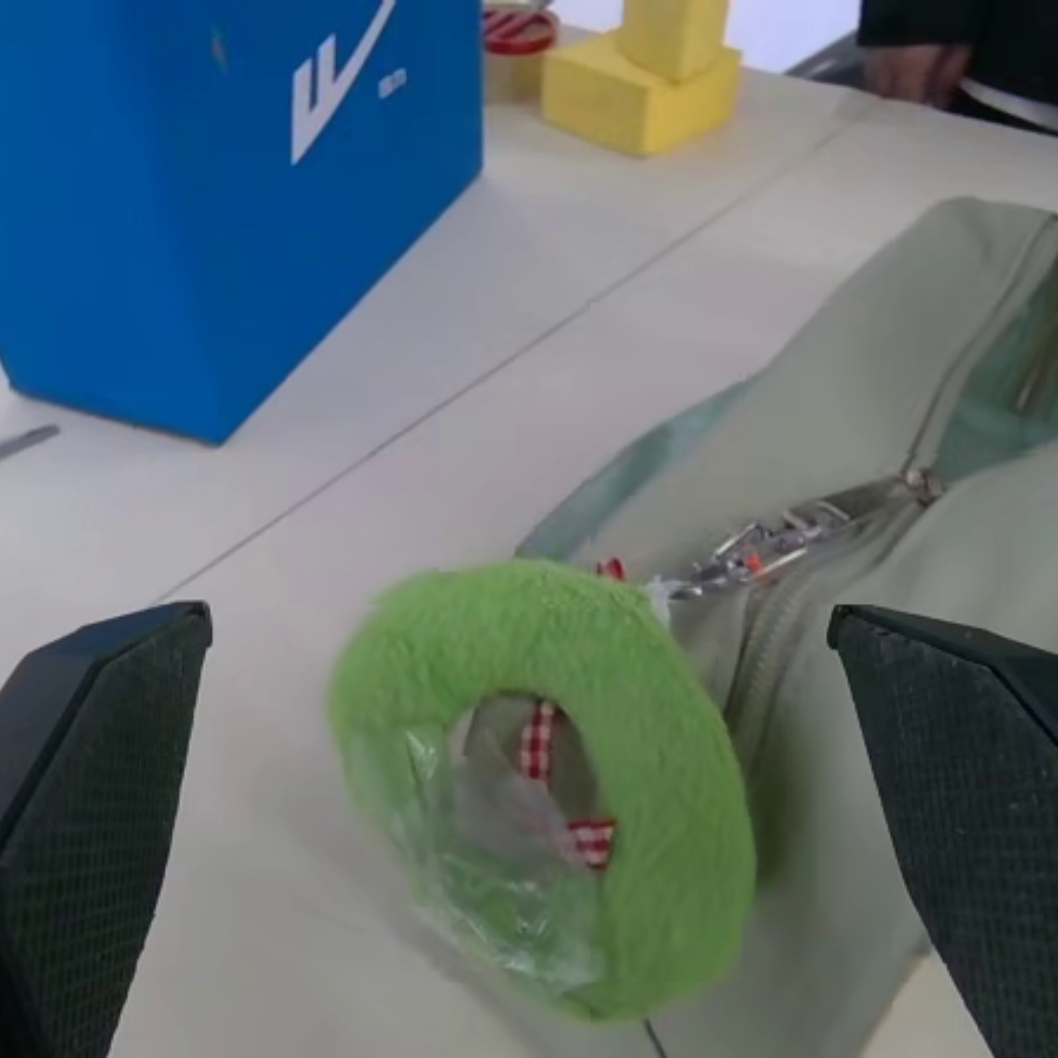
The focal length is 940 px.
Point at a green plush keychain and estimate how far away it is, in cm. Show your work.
Position in the image: (546, 631)
Edge pixels: (426, 577), (684, 995)
Span in pixels = sqrt((684 - 426)**2 + (995 - 577)**2) = 491 px
True span ~ 6.8 cm
Depth = focal length * true span / span in pixels = 940 * 6.8 / 491 = 13.0 cm
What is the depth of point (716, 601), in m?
0.147
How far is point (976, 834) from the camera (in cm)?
7.6
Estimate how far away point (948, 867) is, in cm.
8.1
